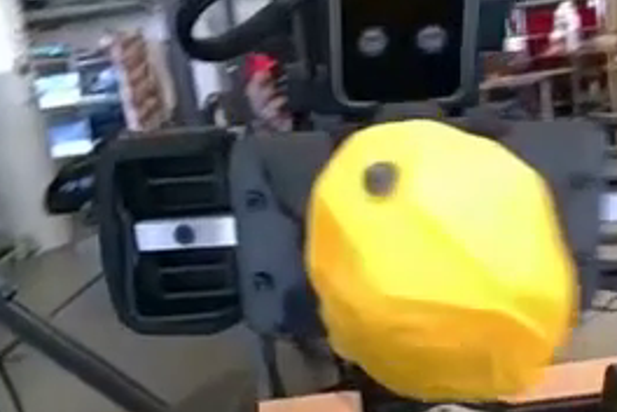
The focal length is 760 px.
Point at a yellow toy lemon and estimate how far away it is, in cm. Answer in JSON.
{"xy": [438, 256], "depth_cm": 13.4}
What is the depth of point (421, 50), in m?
0.238
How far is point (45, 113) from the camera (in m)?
5.009
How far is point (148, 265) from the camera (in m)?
0.238
